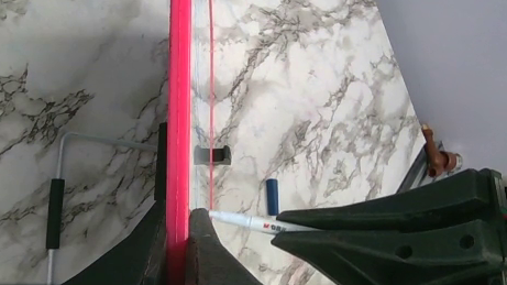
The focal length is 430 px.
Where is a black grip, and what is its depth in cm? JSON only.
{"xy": [56, 183], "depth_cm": 33.4}
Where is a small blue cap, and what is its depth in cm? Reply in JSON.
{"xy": [272, 183], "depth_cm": 49.4}
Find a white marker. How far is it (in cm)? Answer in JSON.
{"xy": [272, 227], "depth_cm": 28.7}
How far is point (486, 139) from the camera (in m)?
0.762
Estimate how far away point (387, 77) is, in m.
0.719
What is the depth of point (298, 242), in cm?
27.7
